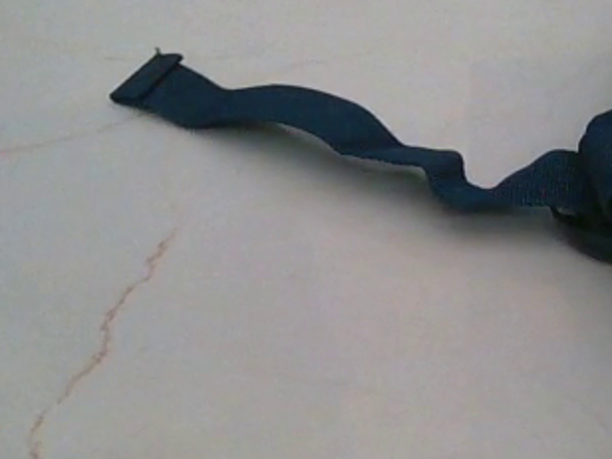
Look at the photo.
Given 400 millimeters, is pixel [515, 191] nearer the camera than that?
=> Yes
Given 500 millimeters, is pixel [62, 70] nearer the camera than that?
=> Yes
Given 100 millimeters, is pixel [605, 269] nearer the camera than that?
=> No
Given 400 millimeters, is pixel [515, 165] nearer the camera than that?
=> Yes
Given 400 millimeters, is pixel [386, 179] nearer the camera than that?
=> Yes
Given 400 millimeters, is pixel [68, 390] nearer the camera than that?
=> Yes
